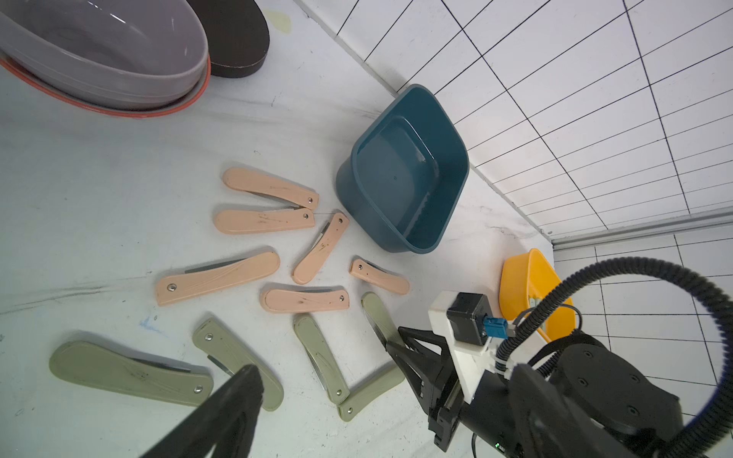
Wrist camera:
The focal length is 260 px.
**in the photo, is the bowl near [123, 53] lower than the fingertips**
No.

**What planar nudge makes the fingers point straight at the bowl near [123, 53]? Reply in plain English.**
8.0 inches to the left and 4.5 inches up.

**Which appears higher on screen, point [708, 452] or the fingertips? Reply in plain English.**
In the photo, the fingertips appear higher than point [708, 452].

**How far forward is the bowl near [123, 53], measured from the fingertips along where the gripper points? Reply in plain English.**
Close to 7.1 inches.

